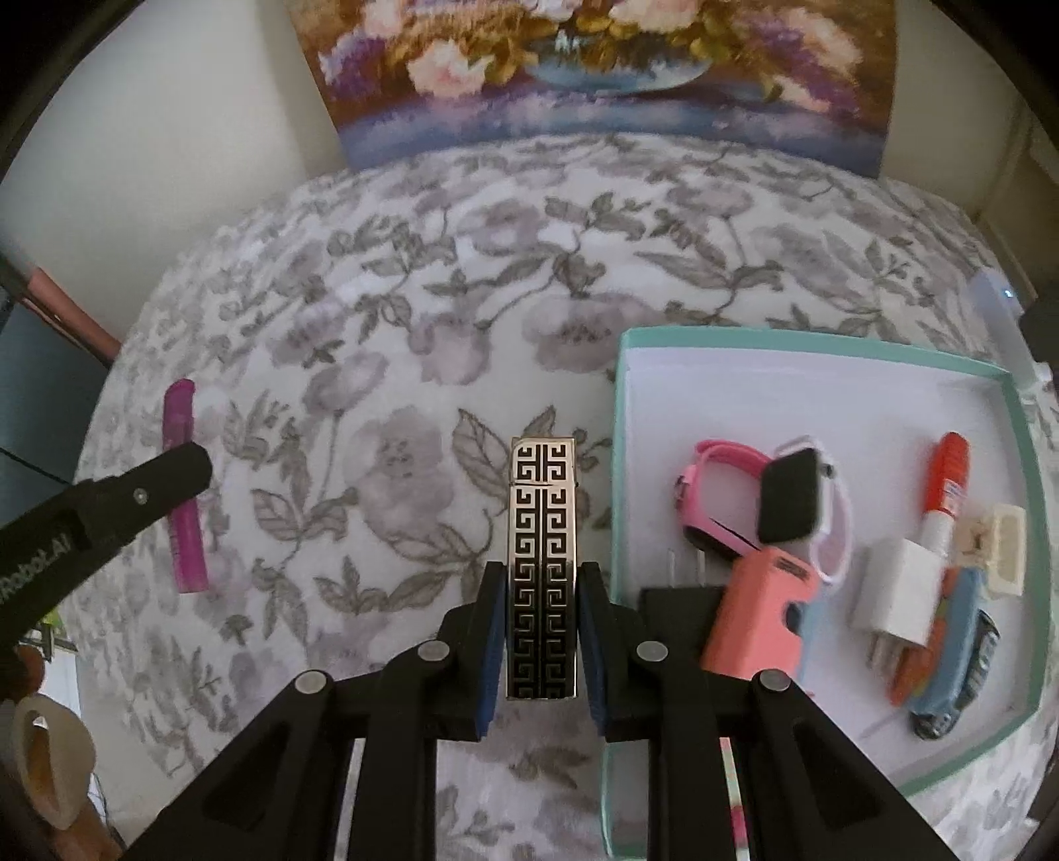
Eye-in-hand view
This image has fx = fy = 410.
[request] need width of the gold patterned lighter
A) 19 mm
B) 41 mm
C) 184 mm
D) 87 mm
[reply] A
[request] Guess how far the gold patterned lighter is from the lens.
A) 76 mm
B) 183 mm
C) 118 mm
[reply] C
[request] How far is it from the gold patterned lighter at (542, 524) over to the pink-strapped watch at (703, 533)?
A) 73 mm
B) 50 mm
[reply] A
